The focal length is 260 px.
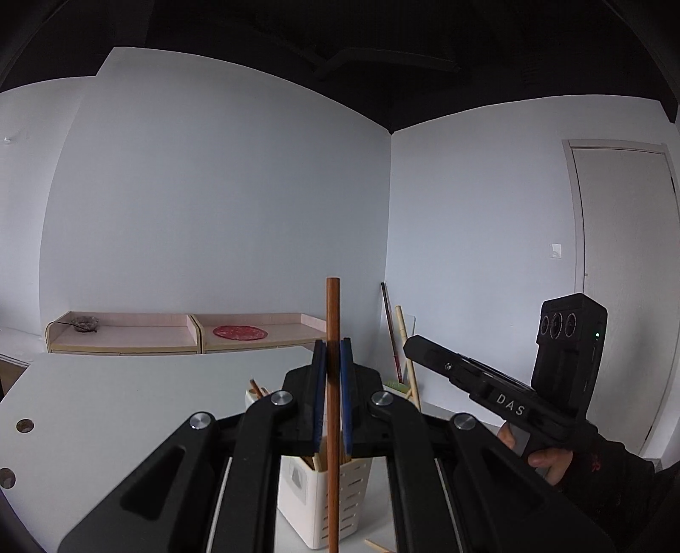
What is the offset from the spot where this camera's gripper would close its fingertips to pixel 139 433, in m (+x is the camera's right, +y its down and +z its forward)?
(-0.409, 0.270, 0.226)

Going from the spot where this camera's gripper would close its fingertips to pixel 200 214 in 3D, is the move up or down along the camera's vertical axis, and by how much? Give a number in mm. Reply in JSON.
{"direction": "up", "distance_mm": 464}

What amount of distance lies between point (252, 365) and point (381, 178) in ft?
6.72

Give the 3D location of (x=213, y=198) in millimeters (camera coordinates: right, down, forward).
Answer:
(-768, -535, 1423)

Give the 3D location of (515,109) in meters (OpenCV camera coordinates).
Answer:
(1.352, -1.340, 1.315)

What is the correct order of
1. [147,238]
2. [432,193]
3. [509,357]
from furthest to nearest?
[432,193] → [509,357] → [147,238]

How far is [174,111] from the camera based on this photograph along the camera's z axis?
1.15 m

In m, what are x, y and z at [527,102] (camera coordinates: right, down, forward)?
(1.436, -1.388, 1.214)

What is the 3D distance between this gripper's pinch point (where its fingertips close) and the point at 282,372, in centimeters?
81.3

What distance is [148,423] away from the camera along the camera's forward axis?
40.5cm

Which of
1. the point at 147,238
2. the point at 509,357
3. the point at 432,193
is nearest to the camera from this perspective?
the point at 147,238

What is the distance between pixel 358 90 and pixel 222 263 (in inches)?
80.99

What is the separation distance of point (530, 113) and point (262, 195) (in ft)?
6.82

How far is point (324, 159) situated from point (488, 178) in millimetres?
1269

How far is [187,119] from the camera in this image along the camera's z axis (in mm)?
1218

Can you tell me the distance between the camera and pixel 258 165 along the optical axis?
5.185ft

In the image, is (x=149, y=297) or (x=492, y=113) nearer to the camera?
(x=149, y=297)

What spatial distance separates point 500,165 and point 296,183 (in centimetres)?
151.2

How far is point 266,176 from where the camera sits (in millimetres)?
1629

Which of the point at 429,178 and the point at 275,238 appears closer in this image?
the point at 275,238

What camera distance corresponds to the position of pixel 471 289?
1.73 m

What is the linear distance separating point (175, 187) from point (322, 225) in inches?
43.22

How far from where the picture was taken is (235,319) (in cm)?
157.0

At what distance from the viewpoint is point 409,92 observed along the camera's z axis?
2.07 meters

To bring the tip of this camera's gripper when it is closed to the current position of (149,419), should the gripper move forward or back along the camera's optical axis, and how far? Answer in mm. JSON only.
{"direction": "forward", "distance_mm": 289}

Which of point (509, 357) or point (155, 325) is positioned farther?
point (509, 357)

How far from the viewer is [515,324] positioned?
1.45 meters
